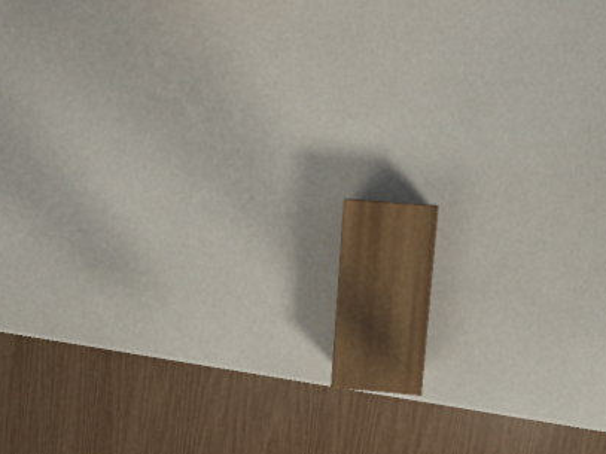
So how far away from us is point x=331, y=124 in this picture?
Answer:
16.1 cm
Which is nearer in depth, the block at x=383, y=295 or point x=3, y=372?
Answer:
the block at x=383, y=295
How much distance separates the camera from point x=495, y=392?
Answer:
15.0 cm
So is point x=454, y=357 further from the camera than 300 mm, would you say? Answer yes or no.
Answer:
no
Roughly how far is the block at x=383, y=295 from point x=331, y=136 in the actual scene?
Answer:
5.8 cm
